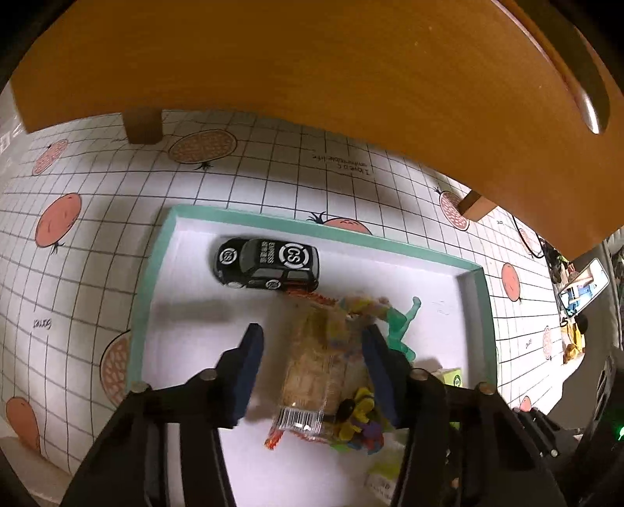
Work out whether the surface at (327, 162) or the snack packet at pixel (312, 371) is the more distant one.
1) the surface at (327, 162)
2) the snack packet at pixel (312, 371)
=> 1
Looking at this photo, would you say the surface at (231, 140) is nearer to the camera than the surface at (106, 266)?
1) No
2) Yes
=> 1
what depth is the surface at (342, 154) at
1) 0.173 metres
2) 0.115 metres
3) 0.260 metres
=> 3
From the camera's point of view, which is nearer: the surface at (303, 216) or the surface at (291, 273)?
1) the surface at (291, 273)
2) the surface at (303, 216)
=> 1
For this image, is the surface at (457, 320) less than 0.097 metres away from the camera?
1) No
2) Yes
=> 1
